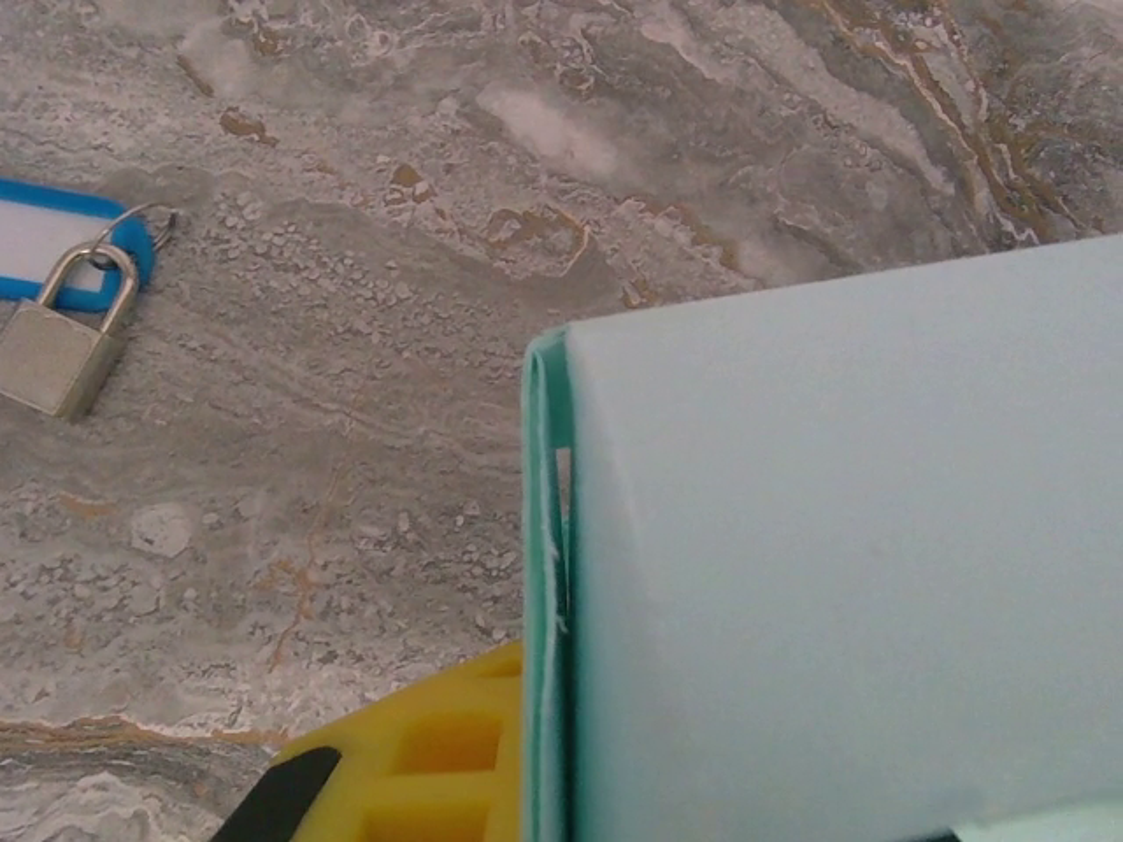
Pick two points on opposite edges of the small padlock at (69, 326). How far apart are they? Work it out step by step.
Actual size ~ 3.3 cm
Edges: (27, 404), (114, 246)
Size in the image = sqrt((114 - 27)**2 + (404 - 246)**2) = 180 px
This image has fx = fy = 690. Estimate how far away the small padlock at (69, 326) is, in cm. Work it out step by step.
Depth = focal length * actual size / size in the image = 690 * 3.3 / 180 = 12.7 cm
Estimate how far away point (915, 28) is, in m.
0.175
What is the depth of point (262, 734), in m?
0.129
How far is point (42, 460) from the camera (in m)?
0.127
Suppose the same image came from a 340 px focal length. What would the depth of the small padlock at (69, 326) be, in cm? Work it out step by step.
Depth = focal length * actual size / size in the image = 340 * 3.3 / 180 = 6.2 cm
